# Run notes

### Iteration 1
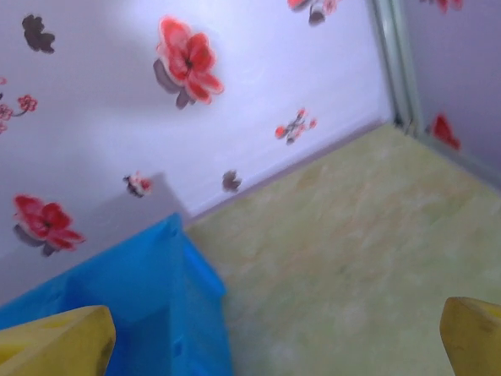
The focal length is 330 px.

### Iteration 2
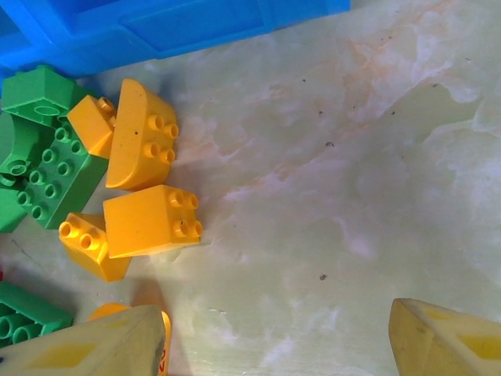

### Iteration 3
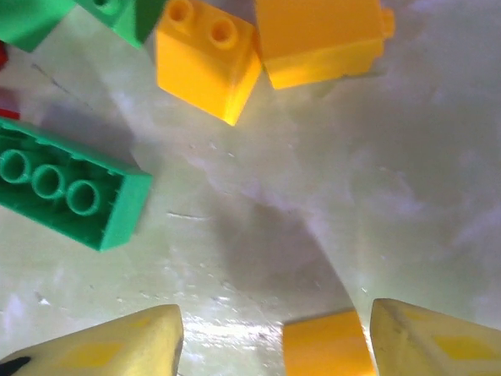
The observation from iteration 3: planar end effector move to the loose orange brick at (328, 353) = 0.020 m to the right, 0.035 m down

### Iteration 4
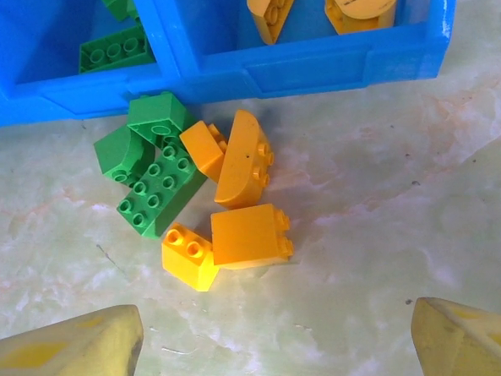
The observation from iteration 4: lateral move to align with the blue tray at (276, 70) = 0.002 m to the right

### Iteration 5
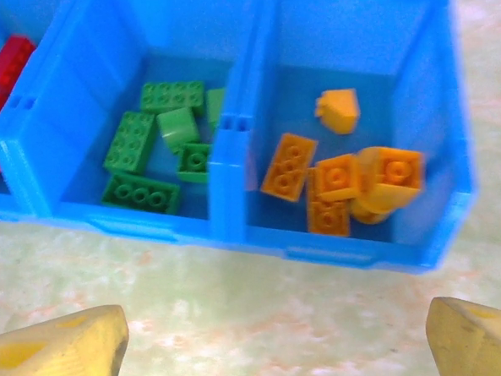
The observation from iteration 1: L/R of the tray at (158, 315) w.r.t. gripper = left
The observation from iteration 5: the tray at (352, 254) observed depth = 0.242 m
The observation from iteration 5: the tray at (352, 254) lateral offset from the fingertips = 0.059 m to the right
